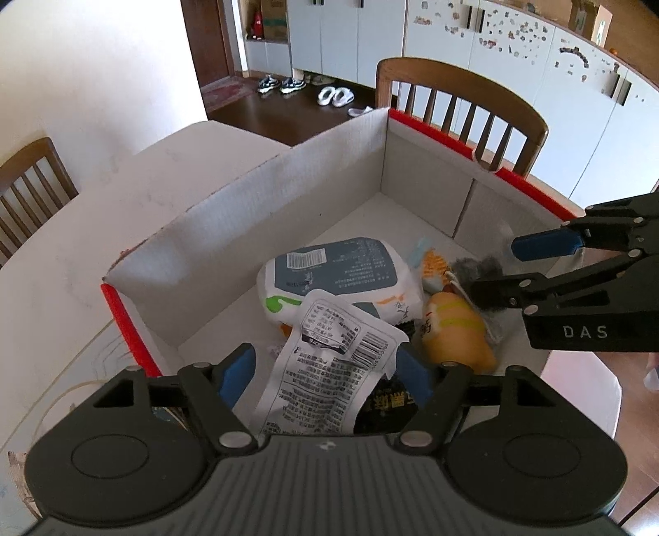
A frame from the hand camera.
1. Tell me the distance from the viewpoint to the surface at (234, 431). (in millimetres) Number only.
63
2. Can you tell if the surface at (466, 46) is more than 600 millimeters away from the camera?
yes
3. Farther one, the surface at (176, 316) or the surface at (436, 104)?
surface at (436, 104)
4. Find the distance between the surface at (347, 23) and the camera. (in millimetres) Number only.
1513
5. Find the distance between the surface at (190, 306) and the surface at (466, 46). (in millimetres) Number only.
1782
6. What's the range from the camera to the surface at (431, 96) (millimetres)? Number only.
665
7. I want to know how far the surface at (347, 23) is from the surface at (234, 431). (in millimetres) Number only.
2213
